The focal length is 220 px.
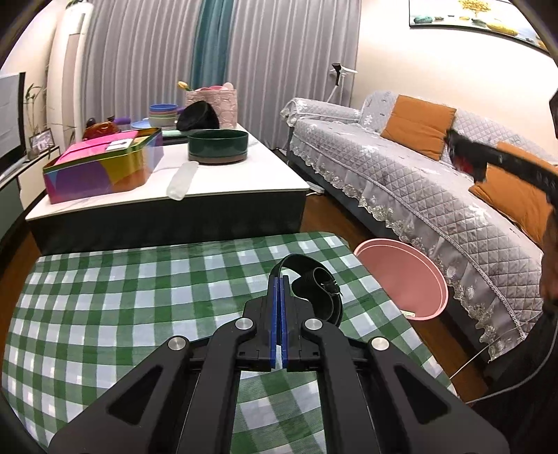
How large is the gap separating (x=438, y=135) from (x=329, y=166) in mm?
772

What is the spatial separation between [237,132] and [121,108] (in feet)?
6.187

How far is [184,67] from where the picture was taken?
142.2cm

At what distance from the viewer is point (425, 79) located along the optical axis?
1.069 m

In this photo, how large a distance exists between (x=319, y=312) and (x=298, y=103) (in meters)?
1.737

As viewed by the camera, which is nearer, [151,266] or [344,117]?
[151,266]

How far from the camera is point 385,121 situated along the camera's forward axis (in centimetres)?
144.4

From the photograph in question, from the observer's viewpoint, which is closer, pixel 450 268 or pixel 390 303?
pixel 390 303

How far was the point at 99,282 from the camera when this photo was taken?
251mm

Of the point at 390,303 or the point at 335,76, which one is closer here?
the point at 390,303

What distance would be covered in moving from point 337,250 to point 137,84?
219.0 centimetres

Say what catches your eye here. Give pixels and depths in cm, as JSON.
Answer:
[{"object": "pink bin", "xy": [401, 279], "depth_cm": 51.2}, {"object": "white low table", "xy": [216, 185], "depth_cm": 34.1}, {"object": "grey quilted sofa", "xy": [419, 196], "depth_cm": 65.1}, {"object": "colourful tin", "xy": [105, 168], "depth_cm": 25.9}, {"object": "dark green bowl", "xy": [218, 147], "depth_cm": 40.7}, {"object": "curled black strap", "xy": [314, 290], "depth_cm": 13.6}]

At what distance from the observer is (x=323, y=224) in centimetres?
105.9

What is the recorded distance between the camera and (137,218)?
0.966ft

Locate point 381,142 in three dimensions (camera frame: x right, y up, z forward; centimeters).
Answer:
(62.1, 51.7, 112.2)

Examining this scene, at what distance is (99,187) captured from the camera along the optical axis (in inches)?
10.65

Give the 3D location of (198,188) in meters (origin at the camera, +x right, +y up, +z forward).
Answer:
(-0.129, 0.063, 0.325)

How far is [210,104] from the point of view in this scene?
24.87 inches
